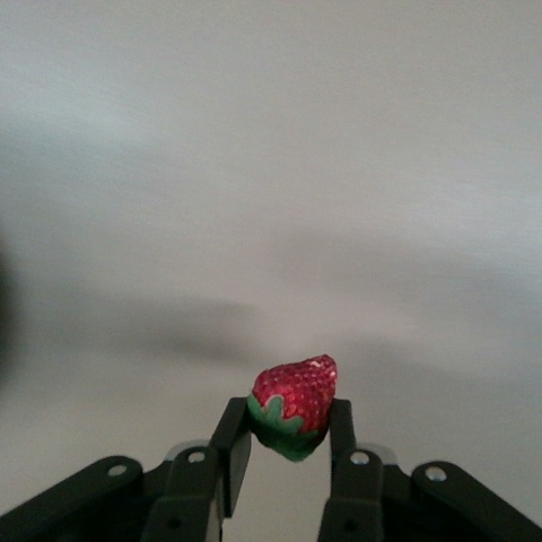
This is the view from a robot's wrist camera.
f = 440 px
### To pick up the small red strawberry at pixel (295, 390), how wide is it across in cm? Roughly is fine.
3 centimeters

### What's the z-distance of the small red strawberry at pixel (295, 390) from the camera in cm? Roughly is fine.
14 centimeters

